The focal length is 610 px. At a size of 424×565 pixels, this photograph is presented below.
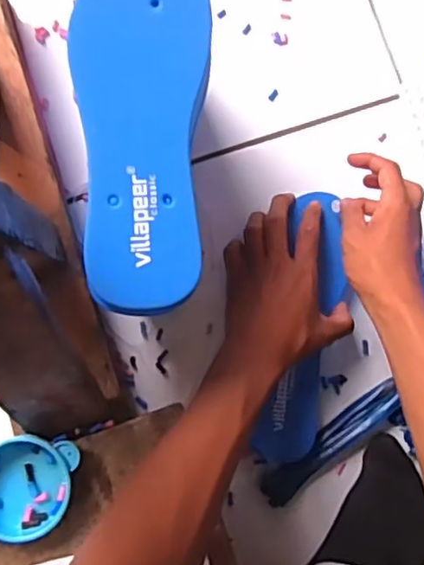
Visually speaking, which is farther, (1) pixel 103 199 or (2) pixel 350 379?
(2) pixel 350 379

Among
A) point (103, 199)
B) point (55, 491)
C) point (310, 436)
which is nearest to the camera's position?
point (103, 199)

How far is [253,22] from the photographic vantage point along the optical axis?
1.949 feet

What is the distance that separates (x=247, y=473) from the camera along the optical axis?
57.6 centimetres

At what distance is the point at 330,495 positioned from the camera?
0.576 meters

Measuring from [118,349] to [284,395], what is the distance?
16.0 cm

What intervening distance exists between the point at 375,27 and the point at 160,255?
15.35 inches

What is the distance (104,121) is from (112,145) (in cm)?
1.7

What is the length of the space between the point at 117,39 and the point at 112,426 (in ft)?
0.944

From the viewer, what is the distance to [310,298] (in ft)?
1.688

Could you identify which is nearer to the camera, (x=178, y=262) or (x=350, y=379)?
(x=178, y=262)

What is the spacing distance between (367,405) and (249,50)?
1.191 ft

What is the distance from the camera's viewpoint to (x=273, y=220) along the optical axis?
1.752 feet

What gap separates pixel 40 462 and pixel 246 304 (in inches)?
7.94

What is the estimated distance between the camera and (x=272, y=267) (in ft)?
1.722

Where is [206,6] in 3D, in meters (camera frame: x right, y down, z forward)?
(-0.004, -0.183, 0.388)

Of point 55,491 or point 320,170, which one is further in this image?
point 320,170

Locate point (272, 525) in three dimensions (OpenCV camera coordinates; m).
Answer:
(0.054, 0.217, 0.565)

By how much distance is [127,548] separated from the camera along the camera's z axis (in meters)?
0.340

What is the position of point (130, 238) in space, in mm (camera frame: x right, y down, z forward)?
(-50, -27, 373)

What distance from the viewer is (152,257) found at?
14.73 inches

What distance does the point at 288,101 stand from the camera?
0.594 meters

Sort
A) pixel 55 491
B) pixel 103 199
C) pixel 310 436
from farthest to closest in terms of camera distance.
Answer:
pixel 310 436 > pixel 55 491 > pixel 103 199
